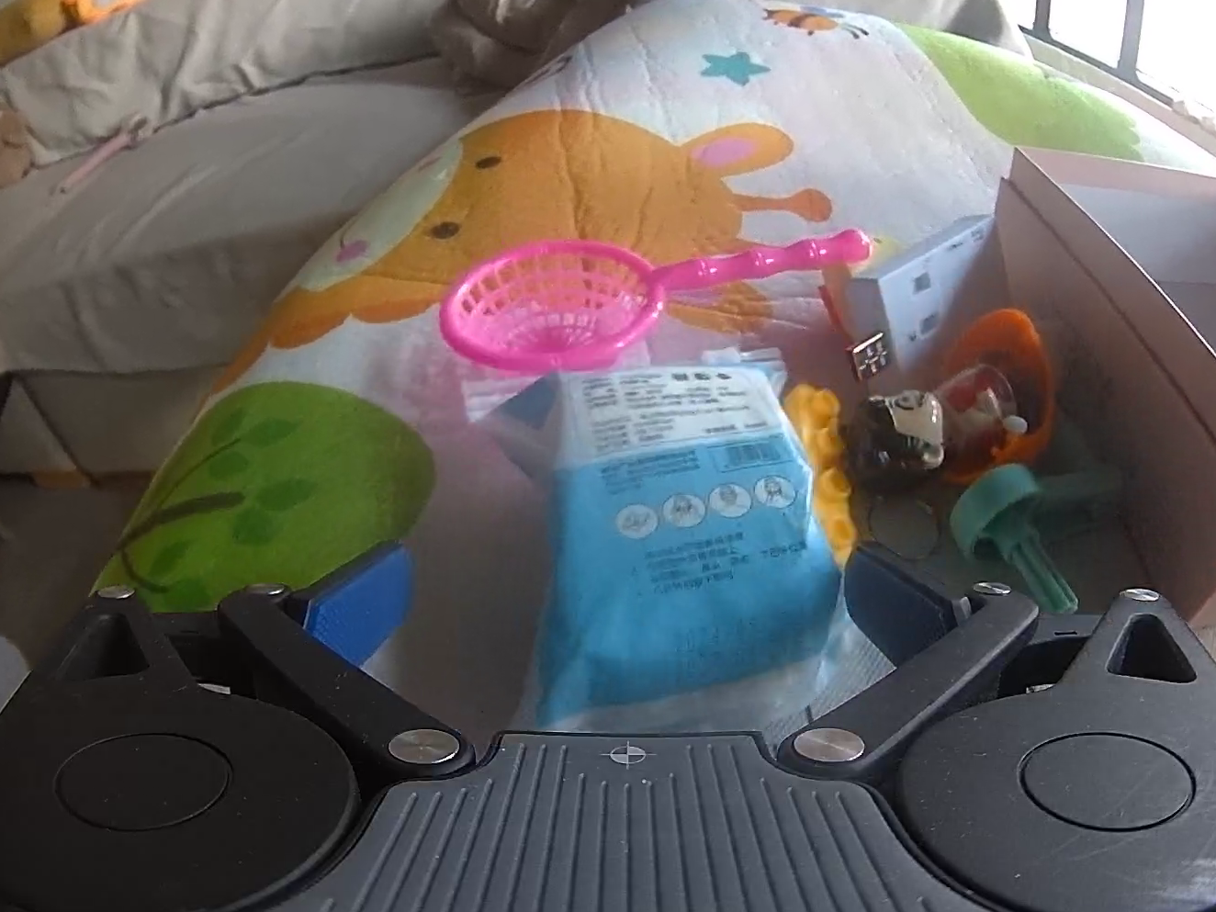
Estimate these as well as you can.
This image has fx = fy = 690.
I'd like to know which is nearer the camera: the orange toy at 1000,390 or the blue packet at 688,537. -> It's the blue packet.
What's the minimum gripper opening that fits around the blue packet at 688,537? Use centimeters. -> I'd say 5.9 cm.
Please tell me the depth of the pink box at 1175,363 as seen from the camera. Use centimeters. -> Looks like 15.4 cm.
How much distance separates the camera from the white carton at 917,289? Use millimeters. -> Maybe 218 mm.
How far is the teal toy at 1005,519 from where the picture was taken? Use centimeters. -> That's 16.5 cm.
